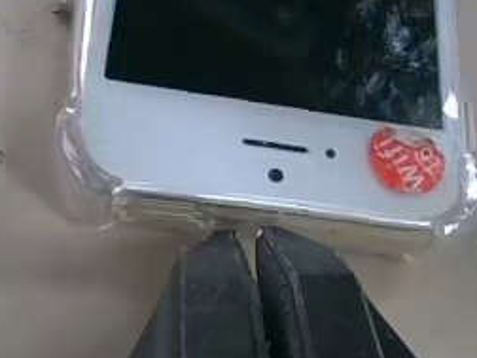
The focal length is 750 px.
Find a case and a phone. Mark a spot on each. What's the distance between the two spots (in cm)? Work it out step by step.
Case: pixel (101, 199), depth ≈ 10.6 cm
Phone: pixel (282, 38), depth ≈ 11.6 cm
Gap across the image ≈ 3.7 cm
Depth gap = 11.6 - 10.6 = 1.0 cm
Total distance = sqrt(gap across the image^2 + depth gap^2) = sqrt(3.7^2 + 1.0^2) = 3.8 cm
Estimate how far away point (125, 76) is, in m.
0.108
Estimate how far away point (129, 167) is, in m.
0.104
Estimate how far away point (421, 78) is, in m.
0.118
